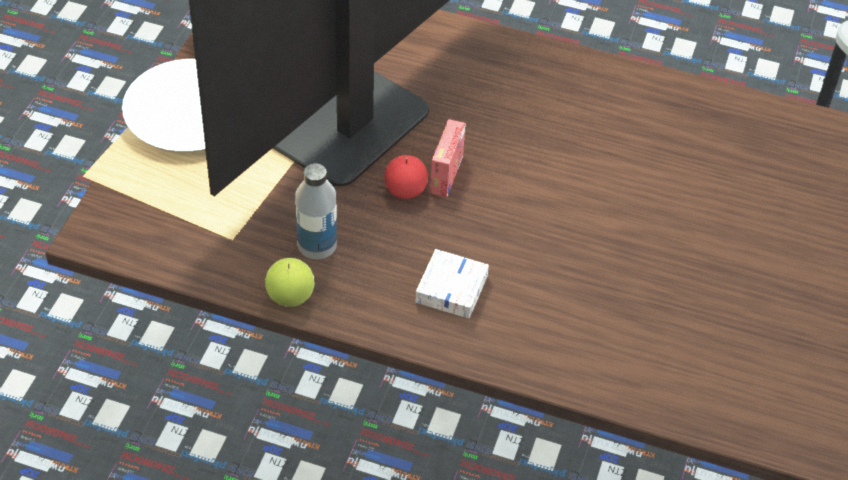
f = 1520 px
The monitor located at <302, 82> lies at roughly 211 centimetres from the camera.
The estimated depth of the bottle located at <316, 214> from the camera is 205 centimetres.
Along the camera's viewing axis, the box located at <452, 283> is 207 centimetres out.
